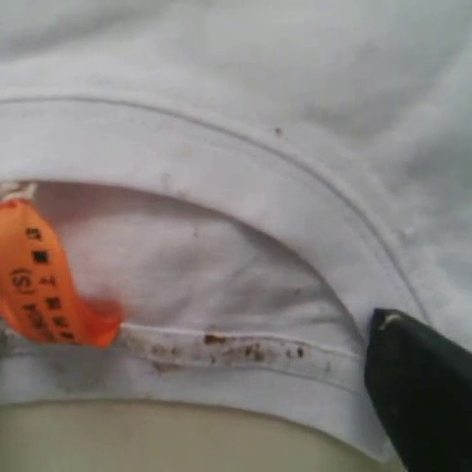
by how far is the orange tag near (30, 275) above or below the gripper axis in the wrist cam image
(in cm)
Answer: up: 2.7
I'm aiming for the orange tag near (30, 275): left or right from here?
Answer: left
